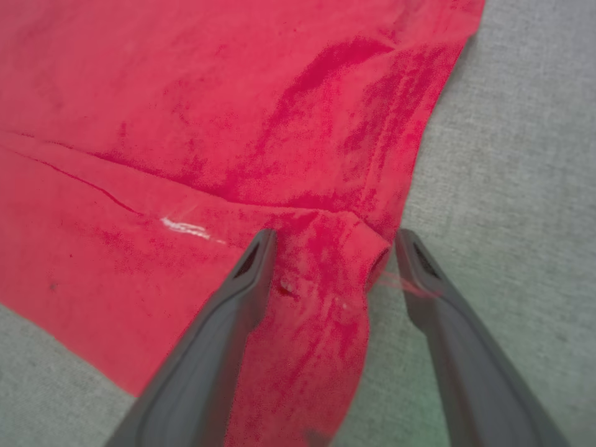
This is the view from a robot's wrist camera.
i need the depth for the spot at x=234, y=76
13.9 centimeters
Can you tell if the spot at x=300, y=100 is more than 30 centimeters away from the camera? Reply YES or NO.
NO
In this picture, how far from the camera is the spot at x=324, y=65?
12.7 centimeters
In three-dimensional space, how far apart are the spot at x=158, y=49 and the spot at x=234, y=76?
4.9 centimeters
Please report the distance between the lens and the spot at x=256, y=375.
10.7 centimeters
